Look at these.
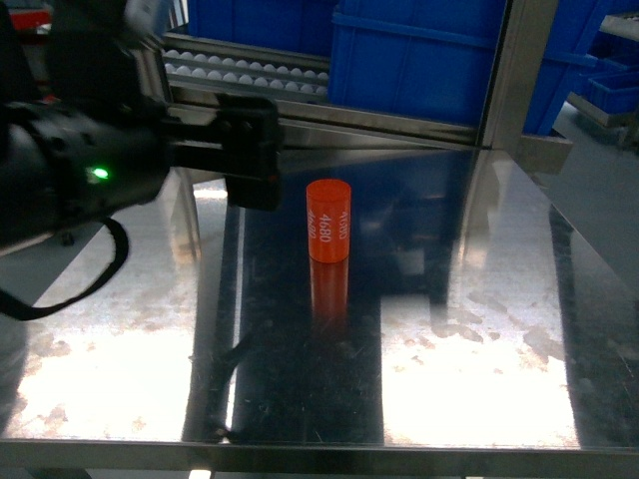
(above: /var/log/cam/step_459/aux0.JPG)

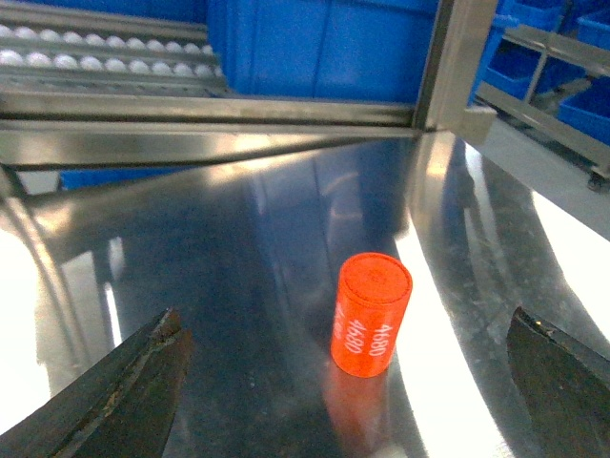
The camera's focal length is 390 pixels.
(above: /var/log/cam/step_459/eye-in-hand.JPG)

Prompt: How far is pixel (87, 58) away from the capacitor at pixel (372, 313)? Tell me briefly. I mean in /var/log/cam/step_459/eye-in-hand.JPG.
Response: Looks like 68.4 centimeters.

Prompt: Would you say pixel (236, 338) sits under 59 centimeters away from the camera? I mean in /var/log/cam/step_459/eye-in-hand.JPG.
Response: Yes.

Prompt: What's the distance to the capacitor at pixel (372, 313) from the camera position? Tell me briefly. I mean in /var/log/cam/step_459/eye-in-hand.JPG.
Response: 22.8 centimeters or so.

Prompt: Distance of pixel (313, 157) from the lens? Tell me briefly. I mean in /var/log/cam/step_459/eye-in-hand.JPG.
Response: Estimated at 53.7 centimeters.

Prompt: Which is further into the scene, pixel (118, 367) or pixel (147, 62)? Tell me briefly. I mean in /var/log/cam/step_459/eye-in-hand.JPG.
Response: That would be pixel (147, 62).

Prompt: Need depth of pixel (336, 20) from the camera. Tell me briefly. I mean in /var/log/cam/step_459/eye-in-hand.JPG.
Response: About 54.2 centimeters.

